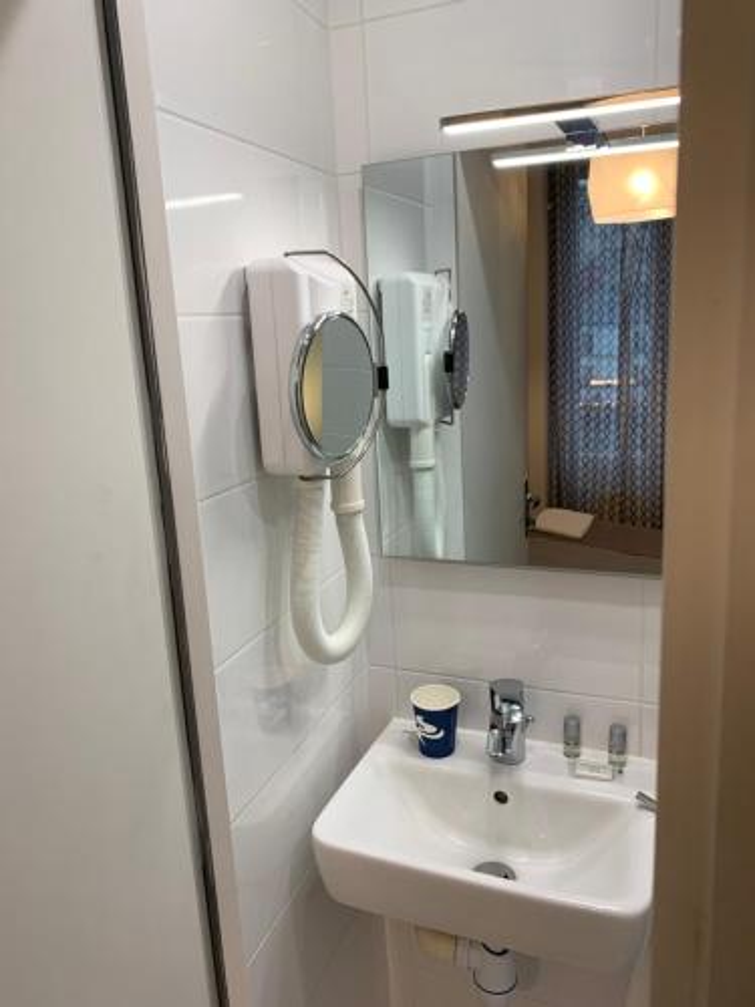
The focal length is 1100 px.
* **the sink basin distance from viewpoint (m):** 1.5
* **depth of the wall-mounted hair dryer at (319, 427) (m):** 1.3
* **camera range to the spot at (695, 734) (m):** 0.7
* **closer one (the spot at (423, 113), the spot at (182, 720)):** spot at (182, 720)
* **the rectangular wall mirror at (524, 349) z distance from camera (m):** 1.5
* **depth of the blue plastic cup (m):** 1.5
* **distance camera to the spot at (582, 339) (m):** 1.4
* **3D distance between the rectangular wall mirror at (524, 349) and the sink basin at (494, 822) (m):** 0.6
